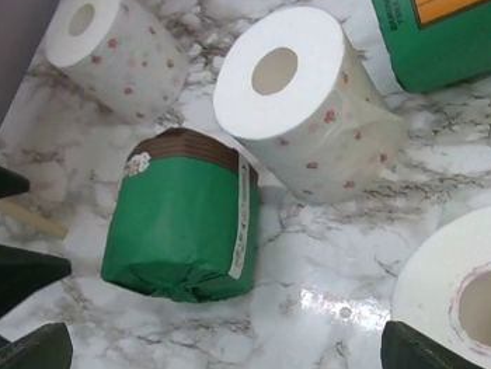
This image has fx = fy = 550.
real length of the white roll near [295, 96] (cm) = 15.3
width of the green-wrapped paper towel roll near [183, 226] (cm) = 11.6
object width the white roll near [295, 96] (cm) = 9.5
the white roll near [295, 96] observed depth (cm) = 37.5
the green-wrapped paper towel roll near [183, 226] z distance from camera (cm) = 41.4
